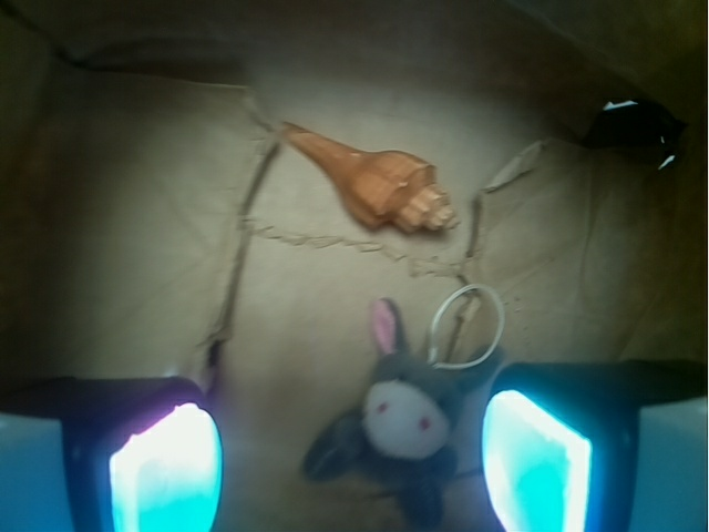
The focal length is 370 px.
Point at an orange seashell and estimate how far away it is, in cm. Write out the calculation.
Location: (384, 187)
Edges: (359, 221), (376, 152)
Span in the image = √((376 - 359)² + (221 - 152)²) = 71 px
Real span ≈ 2.8 cm
Depth = focal length × real span / span in the image = 370 × 2.8 / 71 = 14.6 cm
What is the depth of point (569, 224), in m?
0.155
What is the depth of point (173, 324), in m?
0.153
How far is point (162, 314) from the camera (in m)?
0.153
